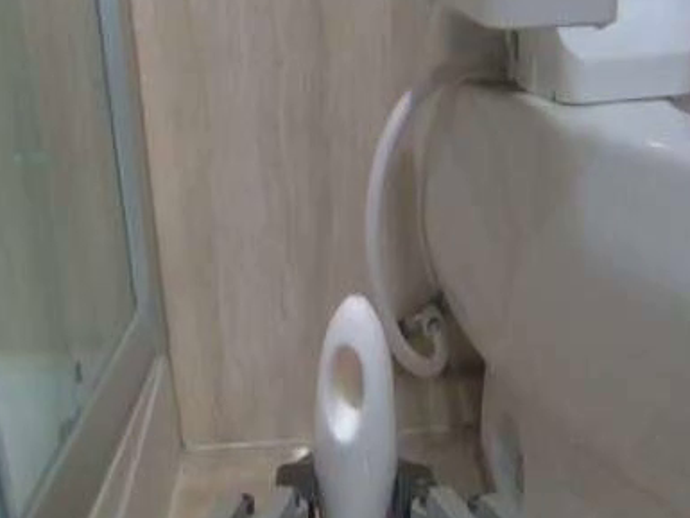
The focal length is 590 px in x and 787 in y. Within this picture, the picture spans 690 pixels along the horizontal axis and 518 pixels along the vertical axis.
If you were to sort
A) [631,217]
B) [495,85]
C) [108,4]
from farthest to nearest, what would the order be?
[108,4]
[495,85]
[631,217]

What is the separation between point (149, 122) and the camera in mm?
699

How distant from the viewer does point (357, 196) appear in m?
0.73

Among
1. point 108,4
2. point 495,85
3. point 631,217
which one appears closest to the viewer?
point 631,217

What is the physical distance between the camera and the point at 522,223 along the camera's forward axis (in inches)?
16.11

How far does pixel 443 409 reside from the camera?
78.0cm

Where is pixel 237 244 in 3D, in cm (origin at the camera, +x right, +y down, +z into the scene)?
(-13.6, -1.2, 72.5)

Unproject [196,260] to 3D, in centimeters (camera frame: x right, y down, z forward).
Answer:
(-18.8, 0.3, 72.5)

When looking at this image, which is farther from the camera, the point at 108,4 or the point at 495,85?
the point at 108,4

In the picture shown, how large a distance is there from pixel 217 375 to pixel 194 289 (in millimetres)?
89

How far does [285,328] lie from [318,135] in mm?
188

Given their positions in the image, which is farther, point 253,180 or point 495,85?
point 253,180

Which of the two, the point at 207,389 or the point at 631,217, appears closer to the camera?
the point at 631,217

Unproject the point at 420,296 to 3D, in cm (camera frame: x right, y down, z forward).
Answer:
(9.3, 3.7, 74.0)

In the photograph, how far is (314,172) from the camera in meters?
0.72

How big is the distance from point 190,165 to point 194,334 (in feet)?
0.52

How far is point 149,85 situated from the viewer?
69.3cm

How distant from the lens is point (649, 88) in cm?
34.9

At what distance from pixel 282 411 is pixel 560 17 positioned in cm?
59.0

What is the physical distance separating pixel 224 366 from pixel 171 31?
31.4 centimetres

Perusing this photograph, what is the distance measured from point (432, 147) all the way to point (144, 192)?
35.5 centimetres

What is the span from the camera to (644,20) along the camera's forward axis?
0.36 m

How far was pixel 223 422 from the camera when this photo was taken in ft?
2.47
